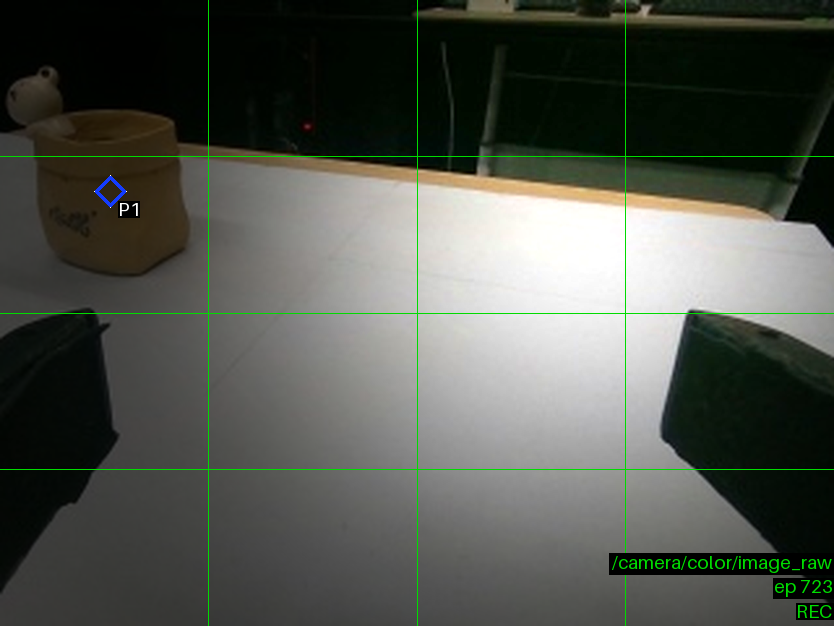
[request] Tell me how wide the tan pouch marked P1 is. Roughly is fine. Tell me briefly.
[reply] Something like 80 millimetres.
